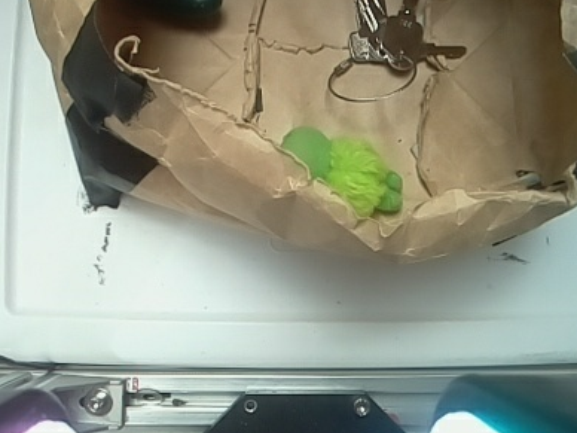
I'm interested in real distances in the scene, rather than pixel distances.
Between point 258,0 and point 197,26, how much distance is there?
0.039m

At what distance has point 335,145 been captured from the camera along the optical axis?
26.7 cm

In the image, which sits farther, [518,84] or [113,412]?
[518,84]

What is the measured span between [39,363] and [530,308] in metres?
0.290

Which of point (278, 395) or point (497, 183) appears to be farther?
point (497, 183)

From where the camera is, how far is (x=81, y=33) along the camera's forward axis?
166 millimetres

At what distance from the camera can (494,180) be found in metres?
0.298

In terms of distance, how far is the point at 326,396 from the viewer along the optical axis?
10.05 inches

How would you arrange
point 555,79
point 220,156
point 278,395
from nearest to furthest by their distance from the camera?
point 220,156 < point 278,395 < point 555,79

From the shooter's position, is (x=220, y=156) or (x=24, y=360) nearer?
(x=220, y=156)

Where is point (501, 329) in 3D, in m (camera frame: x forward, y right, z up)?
(0.290, 0.124, -0.065)

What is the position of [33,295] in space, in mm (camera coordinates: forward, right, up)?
(269, -148, -45)

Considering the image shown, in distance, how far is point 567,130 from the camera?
0.261 m

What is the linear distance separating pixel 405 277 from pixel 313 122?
0.105 metres

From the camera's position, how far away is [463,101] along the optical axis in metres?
0.305

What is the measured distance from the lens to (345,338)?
28.1 cm

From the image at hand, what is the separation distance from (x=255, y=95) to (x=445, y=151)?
11.6cm

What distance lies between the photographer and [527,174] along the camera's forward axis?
28.4cm

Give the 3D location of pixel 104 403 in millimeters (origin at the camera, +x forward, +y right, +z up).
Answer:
(260, -102, -105)

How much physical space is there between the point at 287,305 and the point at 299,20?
0.171m

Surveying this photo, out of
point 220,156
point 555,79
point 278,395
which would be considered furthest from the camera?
point 555,79

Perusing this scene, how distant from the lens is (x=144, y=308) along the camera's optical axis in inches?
10.76

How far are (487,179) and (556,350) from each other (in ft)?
0.356
